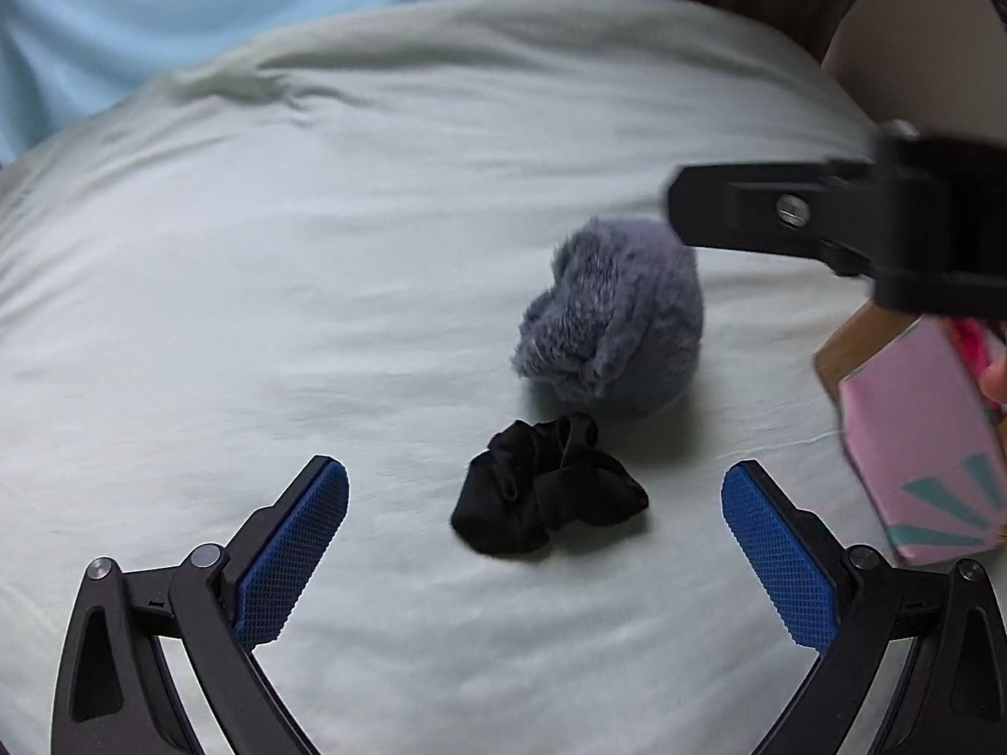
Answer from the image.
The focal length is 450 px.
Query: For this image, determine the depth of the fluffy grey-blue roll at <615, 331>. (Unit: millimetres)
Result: 165
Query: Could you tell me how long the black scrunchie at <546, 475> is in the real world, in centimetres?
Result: 7.1
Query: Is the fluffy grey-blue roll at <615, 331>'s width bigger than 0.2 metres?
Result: No
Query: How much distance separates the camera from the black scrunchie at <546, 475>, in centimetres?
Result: 17.1
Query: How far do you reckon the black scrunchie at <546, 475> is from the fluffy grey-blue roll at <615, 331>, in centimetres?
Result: 6.3
